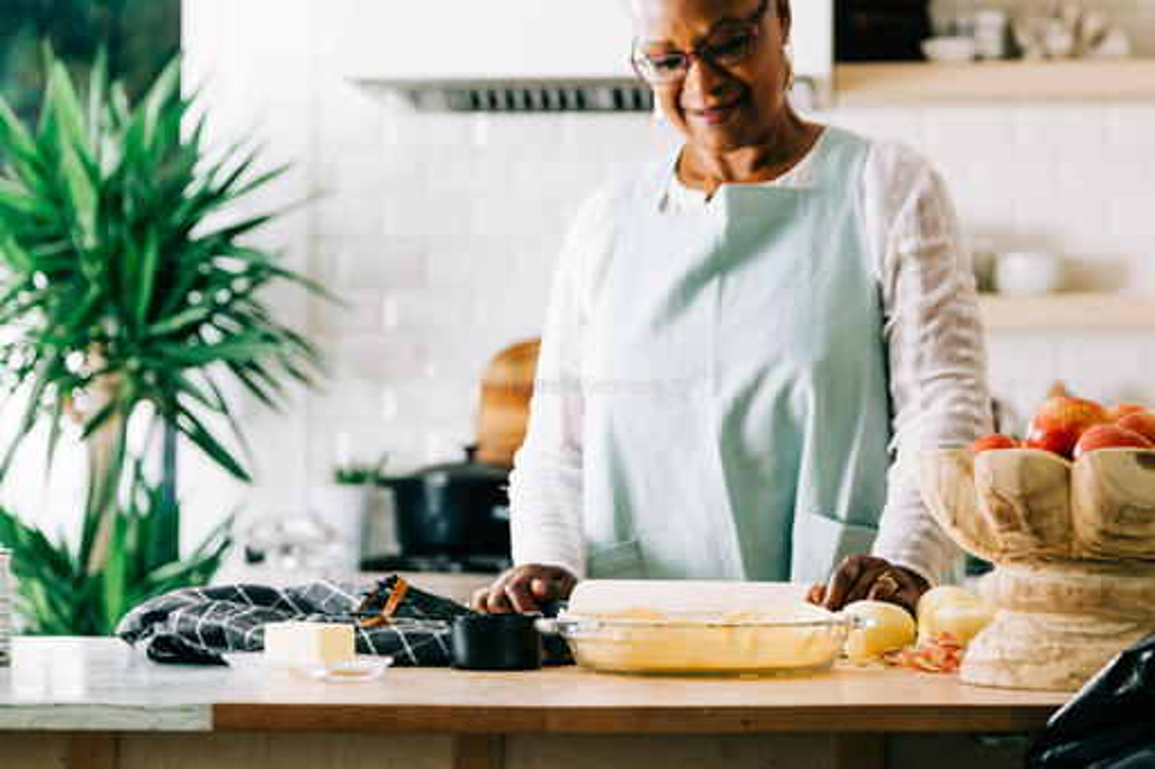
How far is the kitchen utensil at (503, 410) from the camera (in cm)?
410.9
